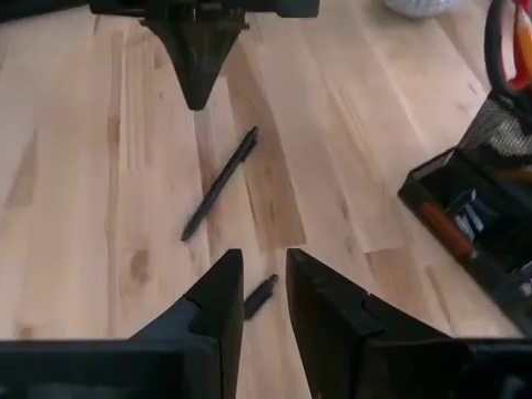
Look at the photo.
> Were the red-handled scissors exchanged with an item placed at the very middle of the picture, in which direction, left or right, would the red-handled scissors be carried?
Left.
> To tow the red-handled scissors toward the nearer side edge of the picture, do you pull it left?
No.
